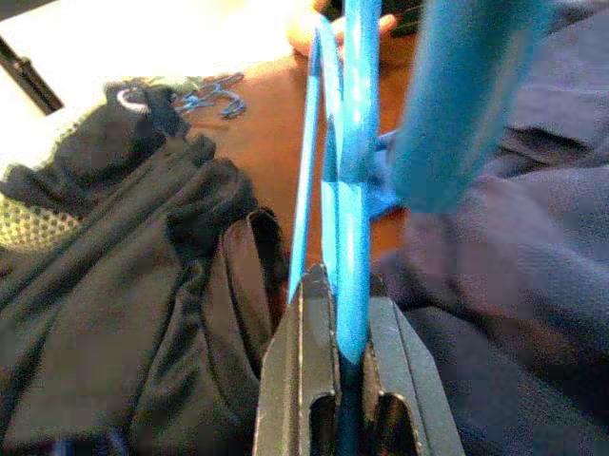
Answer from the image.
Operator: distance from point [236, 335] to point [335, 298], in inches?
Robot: Straight line: 5 inches.
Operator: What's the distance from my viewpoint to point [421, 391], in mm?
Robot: Somewhere near 66 millimeters.
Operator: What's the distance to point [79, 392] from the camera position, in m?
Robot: 0.20 meters from the camera.
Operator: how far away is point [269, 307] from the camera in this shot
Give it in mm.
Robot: Point [269, 307] sits about 212 millimeters away.
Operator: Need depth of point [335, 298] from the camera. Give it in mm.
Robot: 86 millimeters from the camera.
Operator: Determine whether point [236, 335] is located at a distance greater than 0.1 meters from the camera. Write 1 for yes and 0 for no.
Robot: 1
